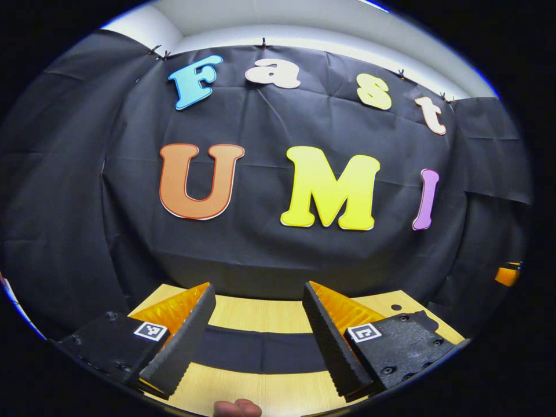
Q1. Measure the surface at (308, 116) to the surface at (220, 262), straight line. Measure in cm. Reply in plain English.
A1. The actual distance between the surface at (308, 116) and the surface at (220, 262) is close to 64.0 centimeters.

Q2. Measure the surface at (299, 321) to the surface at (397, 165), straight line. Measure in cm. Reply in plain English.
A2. The actual distance between the surface at (299, 321) and the surface at (397, 165) is close to 73.3 centimeters.

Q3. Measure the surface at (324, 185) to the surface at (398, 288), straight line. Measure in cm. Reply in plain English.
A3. The actual distance between the surface at (324, 185) and the surface at (398, 288) is close to 64.7 centimeters.

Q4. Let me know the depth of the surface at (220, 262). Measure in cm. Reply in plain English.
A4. In this image, the depth of the surface at (220, 262) is roughly 57.2 centimeters.

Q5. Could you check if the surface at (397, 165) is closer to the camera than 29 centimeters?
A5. nope

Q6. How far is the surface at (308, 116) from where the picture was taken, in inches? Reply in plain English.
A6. In camera coordinates, the surface at (308, 116) has a depth of 22.0 inches.

